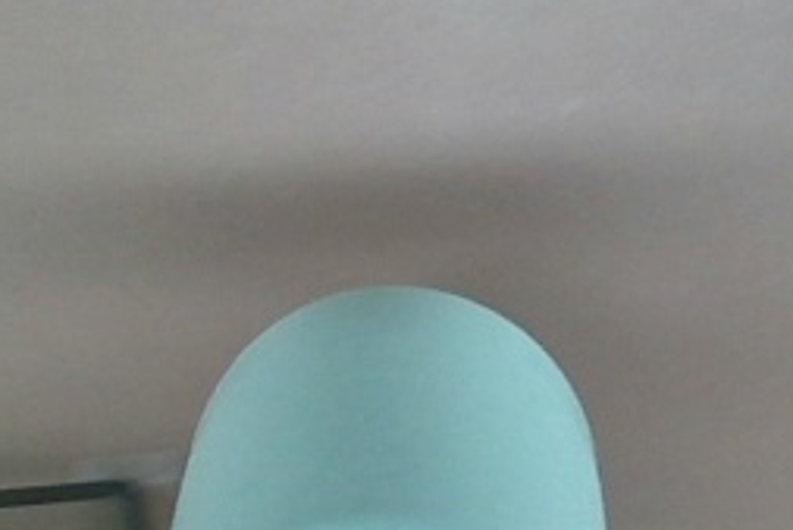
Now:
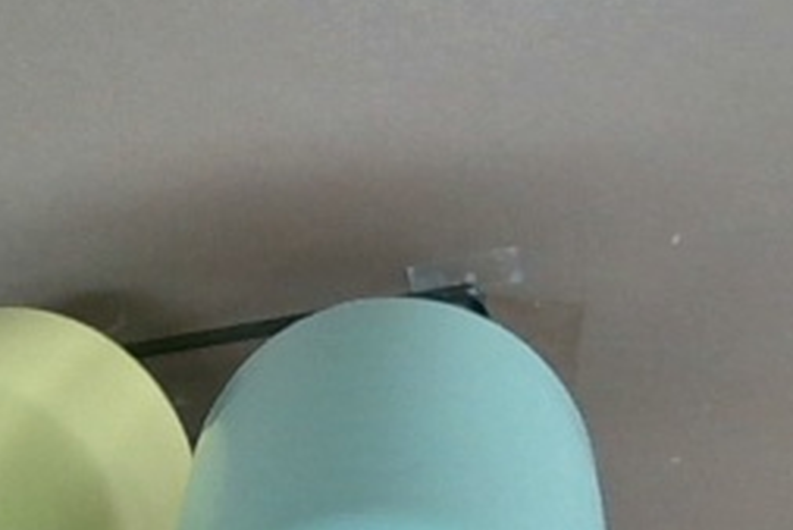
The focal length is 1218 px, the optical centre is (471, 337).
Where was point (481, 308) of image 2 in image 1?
[140, 507]
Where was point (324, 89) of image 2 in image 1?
[13, 320]
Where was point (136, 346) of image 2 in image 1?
out of view
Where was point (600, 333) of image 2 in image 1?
out of view
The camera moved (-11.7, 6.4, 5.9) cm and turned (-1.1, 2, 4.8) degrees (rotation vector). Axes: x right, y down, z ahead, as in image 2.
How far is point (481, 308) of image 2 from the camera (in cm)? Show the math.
In image 1: (140, 507)
Lens distortion: small
With the camera's turn undone = (140, 507) rotated by (1.1, -2, -4.8) degrees = (110, 514)
Parallax in x = 110 − 481 = -371 px
Pixels from centre = 110 − 471 = -361 px
Depth = (focal length × move right − pixels from centre × move ahead) ÷ parallax = (1218 × (-11.7) − (-361) × 5.9) ÷ (-371) = (-14250.6 − (-2129.9)) ÷ (-371) = -12120.7 ÷ (-371) = 32.7 cm
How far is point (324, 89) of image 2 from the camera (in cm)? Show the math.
In image 1: (13, 320)
Lens distortion: small
With the camera's turn undone = (13, 320) rotated by (1.1, -2, -4.8) degrees = (-37, 337)
Parallax in x = -37 − 324 = -361 px
Pixels from centre = -37 − 471 = -508 px
Depth = (focal length × move right − pixels from centre × move ahead) ÷ parallax = (1218 × (-11.7) − (-508) × 5.9) ÷ (-361) = (-14250.6 − (-2997.2)) ÷ (-361) = -11253.4 ÷ (-361) = 31.2 cm
